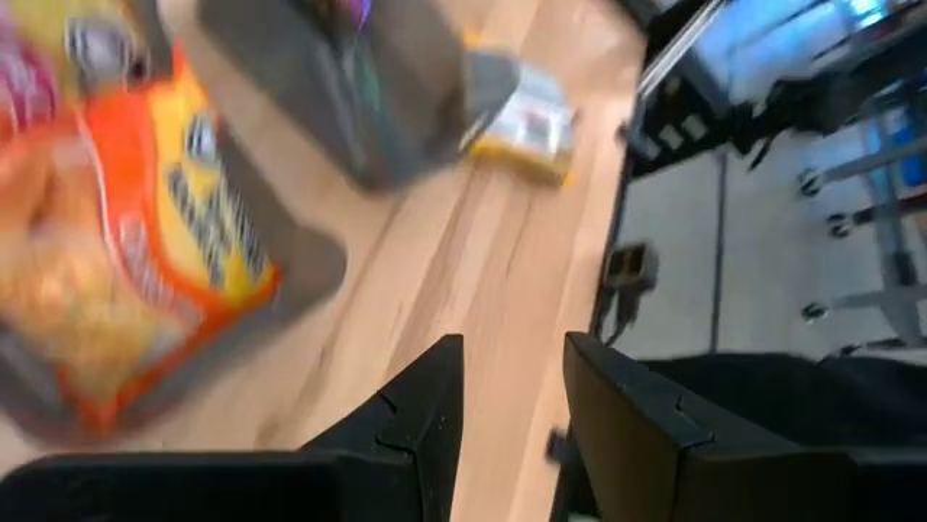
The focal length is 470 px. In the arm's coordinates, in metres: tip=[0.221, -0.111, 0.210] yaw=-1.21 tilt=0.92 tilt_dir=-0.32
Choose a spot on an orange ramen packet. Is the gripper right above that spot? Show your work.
Orange ramen packet: pixel (131, 276)
Spot straight below the gripper: (249, 389)
Gap right in the image ≈ -0.069 m
Gap up in the image ≈ 0.036 m
Image right, in the arm's axes = (cos(yaw), sin(yaw)) = (cos(-1.21), sin(-1.21)) = (0.353, -0.936)
Image up, in the arm's axes = (-sin(yaw), cos(yaw)) = (0.936, 0.353)
Move = gap right × image right + gap up × image up = -0.069 × (0.353, -0.936) + 0.036 × (0.936, 0.353) = (0.009, 0.077) m
New position = tip + move = (0.221, -0.111) + (0.009, 0.077) = (0.230, -0.034) m
Length of the move = √(0.009² + 0.077²) = 0.078 m
Lined up (within 0.02 m)? 0.078 ≥ 0.02, so no
